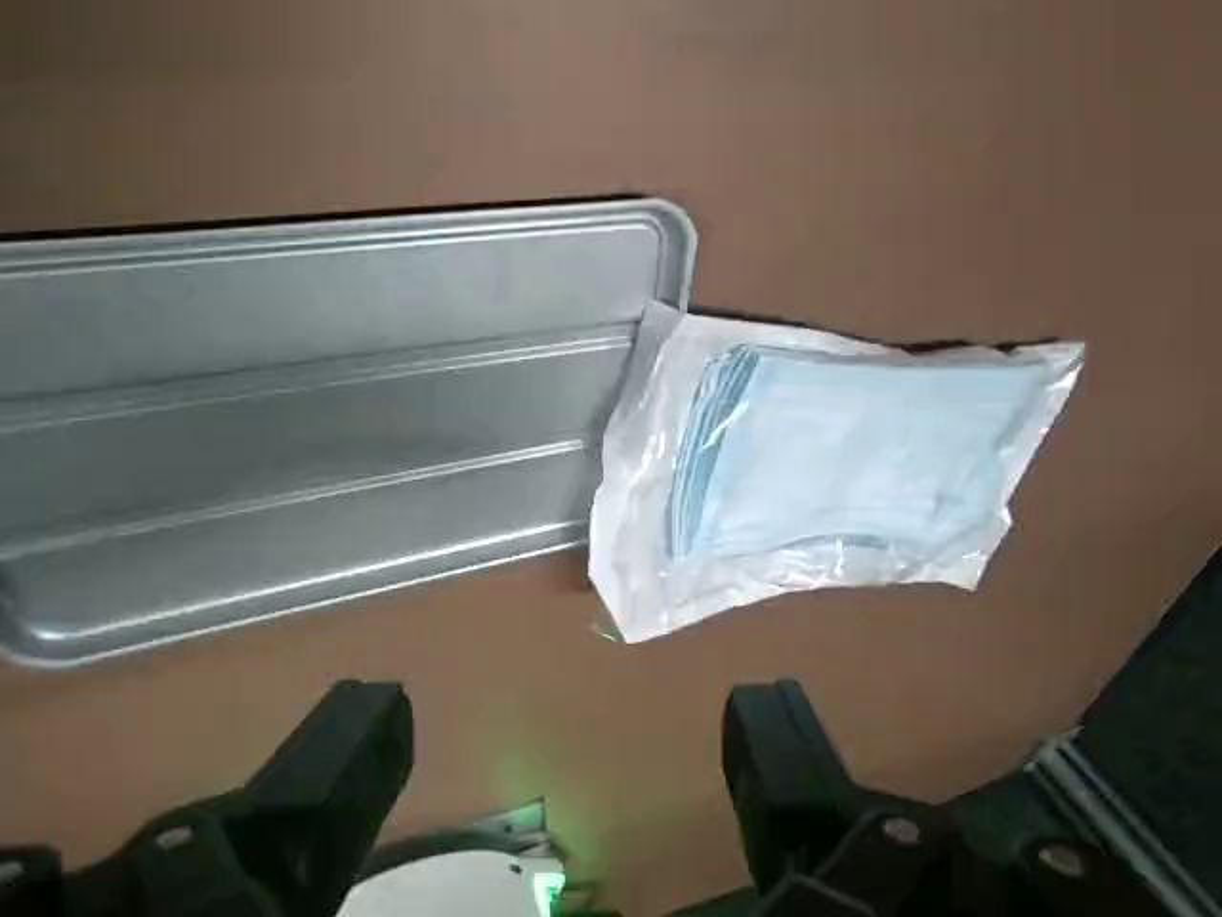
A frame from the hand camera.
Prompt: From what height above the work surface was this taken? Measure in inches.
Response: It's 8.7in up.

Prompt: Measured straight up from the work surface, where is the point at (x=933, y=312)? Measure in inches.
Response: Its height is 0.0in.

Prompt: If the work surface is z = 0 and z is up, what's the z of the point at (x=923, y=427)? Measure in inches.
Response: Its height is 0.7in.

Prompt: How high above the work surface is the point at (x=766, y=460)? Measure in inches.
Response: Its height is 0.7in.

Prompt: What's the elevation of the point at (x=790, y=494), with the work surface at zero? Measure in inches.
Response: Its height is 0.9in.

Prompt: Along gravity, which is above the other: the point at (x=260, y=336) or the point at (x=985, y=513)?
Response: The point at (x=985, y=513) is higher.

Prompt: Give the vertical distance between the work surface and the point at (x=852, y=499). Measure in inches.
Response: It's 0.9in up.

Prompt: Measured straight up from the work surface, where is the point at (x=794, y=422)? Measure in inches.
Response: Its height is 0.6in.

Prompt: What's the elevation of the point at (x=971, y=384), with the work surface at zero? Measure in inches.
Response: Its height is 0.6in.

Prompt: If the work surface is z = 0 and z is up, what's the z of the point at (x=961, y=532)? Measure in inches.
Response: Its height is 1.2in.

